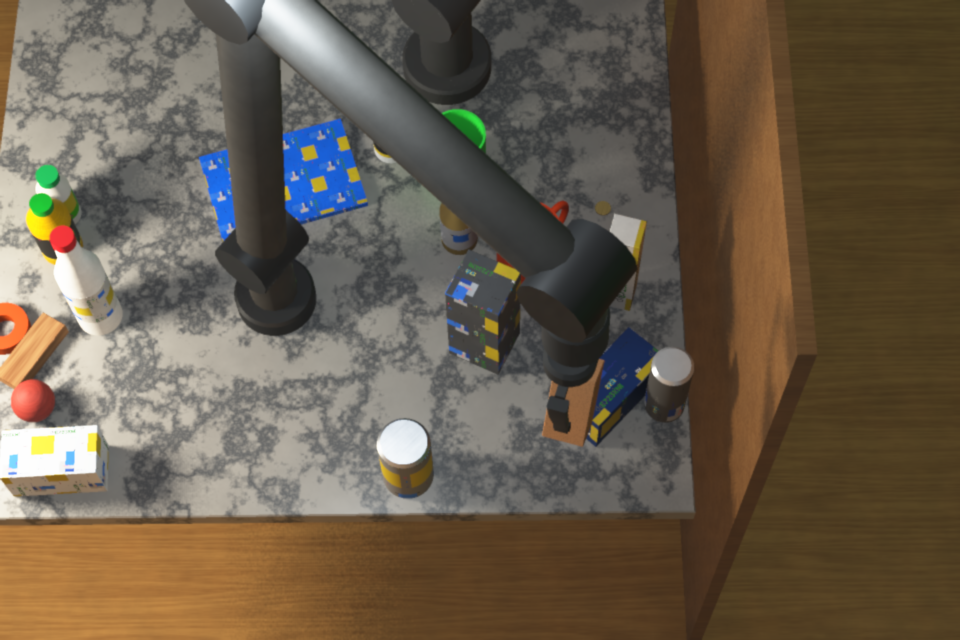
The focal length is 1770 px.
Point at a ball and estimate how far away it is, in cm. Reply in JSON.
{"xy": [32, 401], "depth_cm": 227.5}
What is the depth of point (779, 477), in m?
2.959
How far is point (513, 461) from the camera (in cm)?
229.0
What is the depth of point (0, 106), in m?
3.279
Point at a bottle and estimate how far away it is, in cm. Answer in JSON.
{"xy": [47, 219], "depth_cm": 232.2}
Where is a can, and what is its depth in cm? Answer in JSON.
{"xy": [405, 458], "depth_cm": 216.4}
